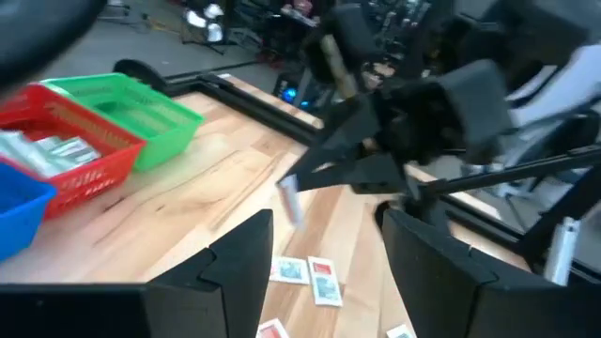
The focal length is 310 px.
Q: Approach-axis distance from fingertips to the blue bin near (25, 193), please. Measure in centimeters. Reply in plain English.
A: The along-axis distance from the fingertips to the blue bin near (25, 193) works out to 11.7 centimeters.
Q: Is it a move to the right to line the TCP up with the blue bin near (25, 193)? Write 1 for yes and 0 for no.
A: 0
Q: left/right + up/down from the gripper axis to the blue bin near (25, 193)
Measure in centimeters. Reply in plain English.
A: To center the blue bin near (25, 193) on the tool axis, the gripper moves 22.6 centimeters left and 4.1 centimeters down.
